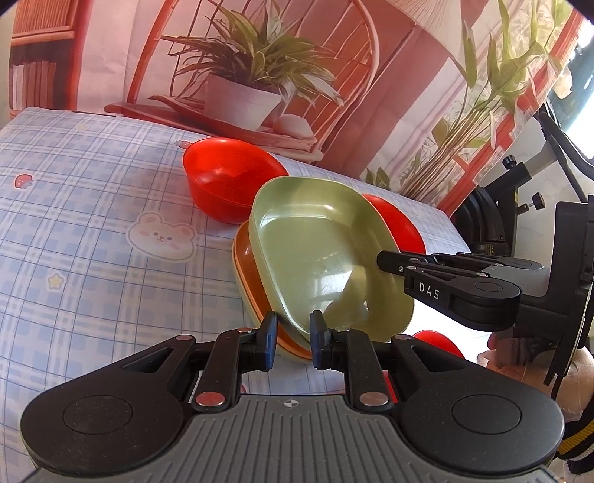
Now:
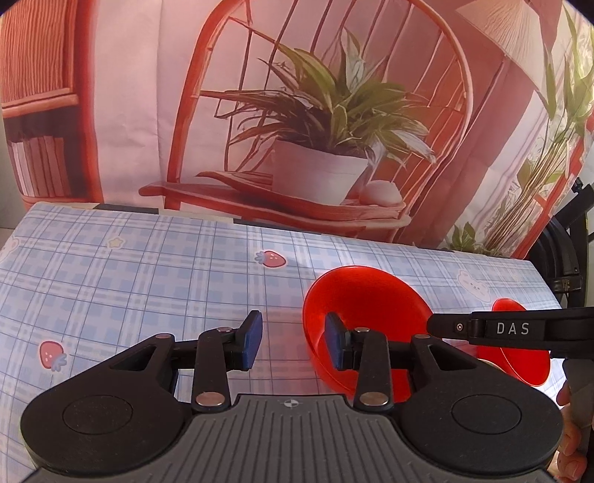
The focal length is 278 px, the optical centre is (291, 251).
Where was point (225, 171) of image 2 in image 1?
[170, 96]
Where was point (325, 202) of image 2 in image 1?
[244, 127]
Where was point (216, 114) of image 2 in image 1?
[169, 53]
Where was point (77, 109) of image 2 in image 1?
[72, 41]
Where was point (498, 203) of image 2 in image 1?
[412, 155]
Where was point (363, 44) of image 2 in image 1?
[283, 8]
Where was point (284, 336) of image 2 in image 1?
[178, 181]
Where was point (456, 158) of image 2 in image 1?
[363, 104]
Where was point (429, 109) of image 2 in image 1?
[336, 60]
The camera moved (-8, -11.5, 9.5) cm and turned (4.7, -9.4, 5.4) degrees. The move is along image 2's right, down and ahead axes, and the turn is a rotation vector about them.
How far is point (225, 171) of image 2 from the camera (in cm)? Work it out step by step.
Same point in image 1: (170, 96)
Lens distortion: too large to triangulate
Estimated depth ≈ 37.0 cm
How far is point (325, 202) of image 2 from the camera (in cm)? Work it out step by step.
Same point in image 1: (244, 127)
Lens distortion: too large to triangulate
Estimated depth ≈ 41.8 cm
